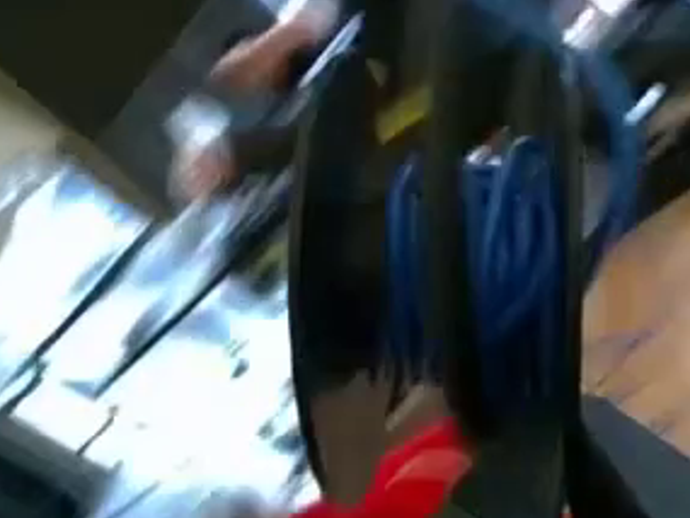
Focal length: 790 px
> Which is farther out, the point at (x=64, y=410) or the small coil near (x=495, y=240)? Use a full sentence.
Of the pair the point at (x=64, y=410) and the small coil near (x=495, y=240), the one farther out is the point at (x=64, y=410).
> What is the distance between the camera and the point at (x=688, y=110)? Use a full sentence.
From the lens, the point at (x=688, y=110) is about 0.68 metres away.
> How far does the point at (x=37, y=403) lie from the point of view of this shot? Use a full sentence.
The camera depth at the point at (x=37, y=403) is 4.00 metres.
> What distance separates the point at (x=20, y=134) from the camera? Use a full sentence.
Looking through the camera, the point at (x=20, y=134) is about 3.84 metres away.
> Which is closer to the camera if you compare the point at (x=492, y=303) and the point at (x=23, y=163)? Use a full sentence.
Of the point at (x=492, y=303) and the point at (x=23, y=163), the one in front from the camera's view is the point at (x=492, y=303).
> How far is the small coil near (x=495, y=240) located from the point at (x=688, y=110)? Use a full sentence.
The direct distance between the small coil near (x=495, y=240) and the point at (x=688, y=110) works out to 0.66 metres.
